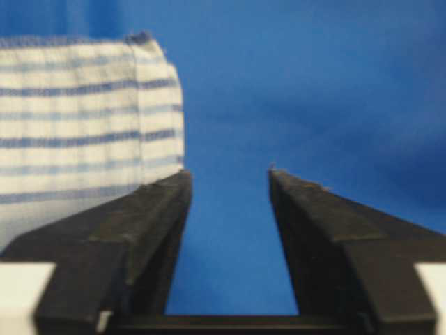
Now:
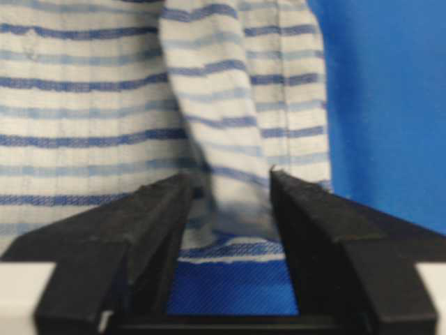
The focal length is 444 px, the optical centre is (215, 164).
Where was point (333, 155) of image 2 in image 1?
hidden
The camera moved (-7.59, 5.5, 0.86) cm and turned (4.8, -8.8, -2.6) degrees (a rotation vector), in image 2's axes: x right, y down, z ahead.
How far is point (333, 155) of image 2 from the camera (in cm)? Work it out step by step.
Match in image 1: hidden, so can't triangulate
Estimated depth ≈ 20.5 cm
